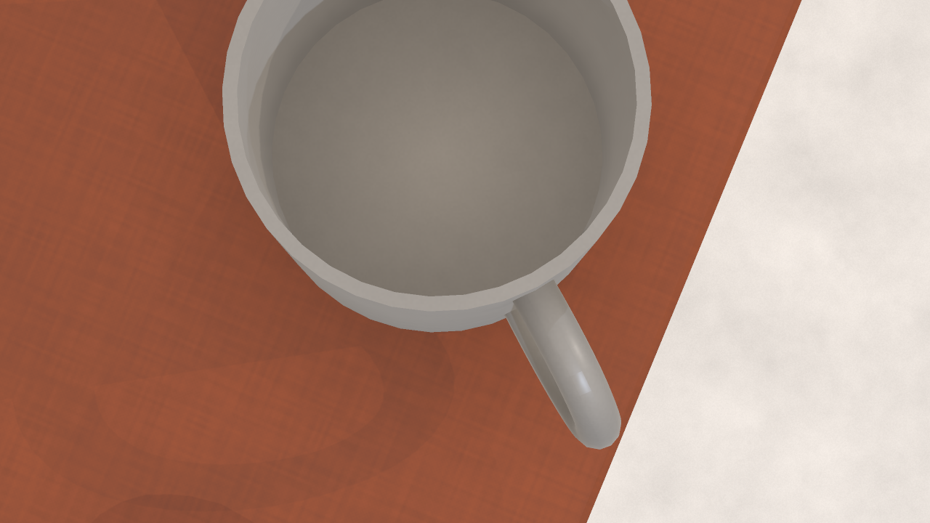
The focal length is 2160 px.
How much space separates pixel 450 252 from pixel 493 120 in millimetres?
34

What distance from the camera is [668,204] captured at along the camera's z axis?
1.741ft

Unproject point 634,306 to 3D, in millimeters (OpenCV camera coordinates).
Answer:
(41, 11, 529)

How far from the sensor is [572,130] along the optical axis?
1.731 ft

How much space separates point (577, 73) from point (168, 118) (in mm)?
101

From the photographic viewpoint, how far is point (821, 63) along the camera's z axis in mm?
1263

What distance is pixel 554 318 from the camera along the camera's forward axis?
0.444 metres

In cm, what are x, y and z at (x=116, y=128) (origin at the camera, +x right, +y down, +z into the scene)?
(-8.5, -3.3, 53.0)

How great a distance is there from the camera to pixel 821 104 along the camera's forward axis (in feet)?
4.136

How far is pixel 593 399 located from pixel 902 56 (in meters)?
0.860

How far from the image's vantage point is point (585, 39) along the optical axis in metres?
0.493

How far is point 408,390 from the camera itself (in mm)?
526

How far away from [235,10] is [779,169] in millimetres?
763

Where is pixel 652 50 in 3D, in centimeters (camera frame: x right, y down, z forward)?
(4.6, -5.2, 53.3)

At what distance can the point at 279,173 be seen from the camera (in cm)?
52.6

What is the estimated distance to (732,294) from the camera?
1252 millimetres

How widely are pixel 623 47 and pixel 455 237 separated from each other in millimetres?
94

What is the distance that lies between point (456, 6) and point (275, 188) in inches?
2.47
